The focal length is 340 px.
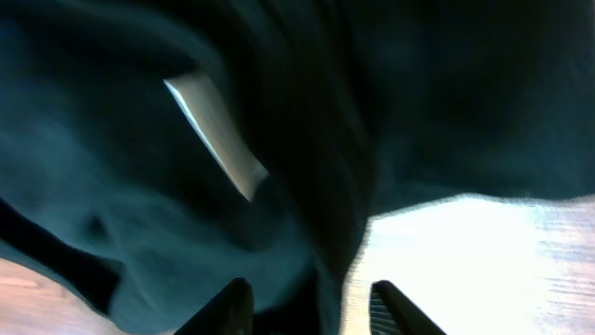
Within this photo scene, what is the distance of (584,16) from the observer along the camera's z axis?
0.076m

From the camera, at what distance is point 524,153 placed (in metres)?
0.090

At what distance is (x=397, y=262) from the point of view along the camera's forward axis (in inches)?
6.47

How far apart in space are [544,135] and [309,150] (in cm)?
6.2

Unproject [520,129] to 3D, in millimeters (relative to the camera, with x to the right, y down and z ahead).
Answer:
(59, -10, 88)

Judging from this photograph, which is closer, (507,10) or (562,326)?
(507,10)

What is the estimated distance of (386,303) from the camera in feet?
0.251

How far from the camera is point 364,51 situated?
0.315ft

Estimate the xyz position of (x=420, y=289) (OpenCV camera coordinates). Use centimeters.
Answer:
(6.2, 6.2, 17.0)

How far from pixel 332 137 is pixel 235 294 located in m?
0.047

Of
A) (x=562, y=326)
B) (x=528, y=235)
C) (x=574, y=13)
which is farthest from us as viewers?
(x=562, y=326)

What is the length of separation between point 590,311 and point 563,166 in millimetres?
102

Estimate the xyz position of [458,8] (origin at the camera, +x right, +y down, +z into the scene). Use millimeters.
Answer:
(40, -39, 84)

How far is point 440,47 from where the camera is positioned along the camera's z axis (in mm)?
90

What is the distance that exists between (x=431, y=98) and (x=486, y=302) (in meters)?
0.119

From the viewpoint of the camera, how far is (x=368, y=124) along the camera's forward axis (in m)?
0.107

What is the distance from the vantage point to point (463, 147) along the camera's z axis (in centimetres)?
9.9

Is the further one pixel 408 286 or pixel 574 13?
pixel 408 286

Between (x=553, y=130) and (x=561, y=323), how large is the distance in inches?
4.79

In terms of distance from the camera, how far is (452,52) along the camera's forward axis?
89 millimetres

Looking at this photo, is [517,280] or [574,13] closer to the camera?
[574,13]

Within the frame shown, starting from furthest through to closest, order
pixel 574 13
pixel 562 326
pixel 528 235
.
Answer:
1. pixel 562 326
2. pixel 528 235
3. pixel 574 13
